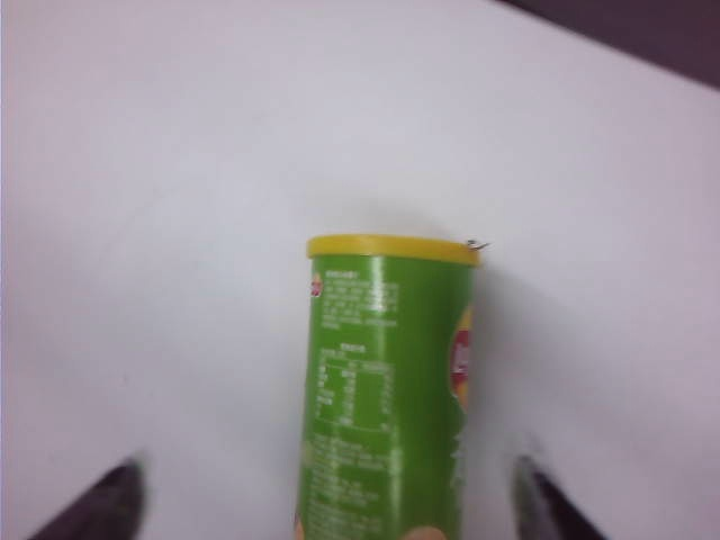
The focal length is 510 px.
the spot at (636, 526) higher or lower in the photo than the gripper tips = Lower.
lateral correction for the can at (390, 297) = Right.
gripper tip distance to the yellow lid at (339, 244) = 4.2 inches.
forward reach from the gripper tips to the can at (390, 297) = 3.5 inches.
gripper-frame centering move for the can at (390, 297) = Right 0.6 inches / down 0.9 inches.
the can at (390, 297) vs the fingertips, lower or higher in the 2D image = Higher.
